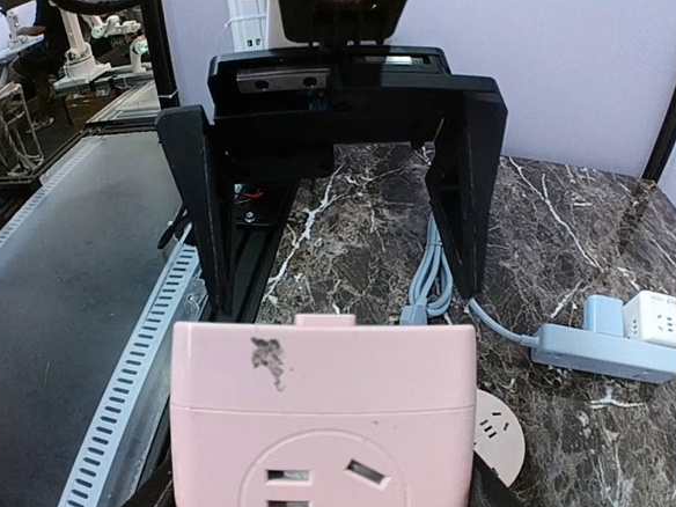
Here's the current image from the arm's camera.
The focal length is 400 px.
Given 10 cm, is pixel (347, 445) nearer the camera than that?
yes
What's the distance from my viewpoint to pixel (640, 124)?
roughly 61.9 cm
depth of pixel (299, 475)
roughly 6.4 cm
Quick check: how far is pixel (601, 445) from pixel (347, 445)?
roughly 35.6 cm
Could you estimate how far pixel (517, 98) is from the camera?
roughly 64.0 cm
